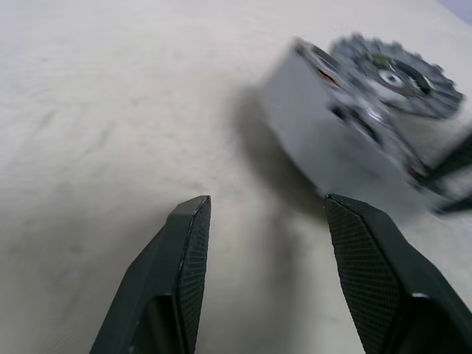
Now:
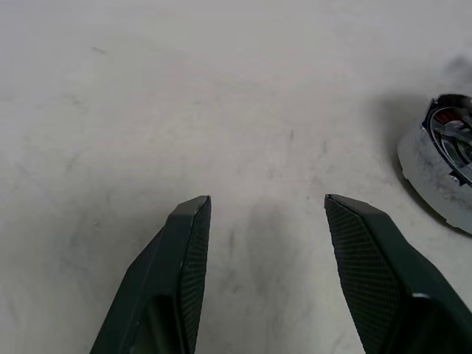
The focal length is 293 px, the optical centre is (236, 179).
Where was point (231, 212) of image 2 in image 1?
[225, 217]
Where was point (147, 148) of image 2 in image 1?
[135, 140]
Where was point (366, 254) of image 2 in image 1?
on the gripper
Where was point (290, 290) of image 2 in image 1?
[288, 309]
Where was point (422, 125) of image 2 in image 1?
moved
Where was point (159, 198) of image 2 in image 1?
[145, 197]
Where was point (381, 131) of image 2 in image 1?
hidden
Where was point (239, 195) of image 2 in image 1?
[235, 199]
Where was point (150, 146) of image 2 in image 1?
[139, 138]
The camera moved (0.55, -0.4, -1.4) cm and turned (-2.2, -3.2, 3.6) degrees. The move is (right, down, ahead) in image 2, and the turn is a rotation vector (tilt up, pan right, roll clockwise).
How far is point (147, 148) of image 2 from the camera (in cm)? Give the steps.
Same point in image 1: (135, 140)
Lens distortion: small
With the camera's turn undone = (135, 140) rotated by (2.2, 3.2, -3.6) degrees = (150, 135)
Disparity in y = 135 − 148 = -13 px
Pixels from centre = 135 − 179 = -44 px
Depth = (focal length × move down − pixels from centre × move ahead) ÷ disparity = (293 × (-0.4) − (-44) × (-1.4)) ÷ (-13) = (-117.2 − 61.6) ÷ (-13) = -178.8 ÷ (-13) = 13.8 cm
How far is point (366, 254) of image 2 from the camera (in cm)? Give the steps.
Same point in image 1: it moves with the camera, so can't triangulate
Estimated depth ≈ 7.1 cm
